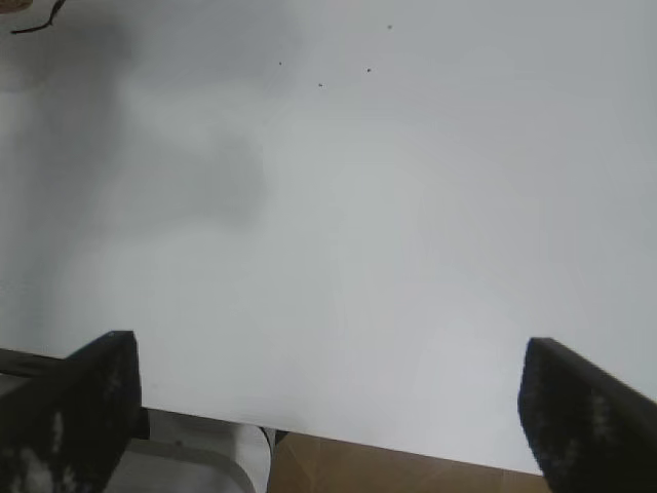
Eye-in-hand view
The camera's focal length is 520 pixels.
distance from camera to pixel 549,47 (centimeters) = 40.1
pixel 600,71 depth from viewpoint (centimeters) = 40.1
pixel 482,306 camera depth (centimeters) = 39.3
pixel 275,245 camera range (centimeters) = 39.3
distance from camera to pixel 478,315 (centimeters) = 39.3
pixel 276,153 distance to camera (centimeters) = 39.6
measured depth of pixel 554,262 (centimeters) = 39.5
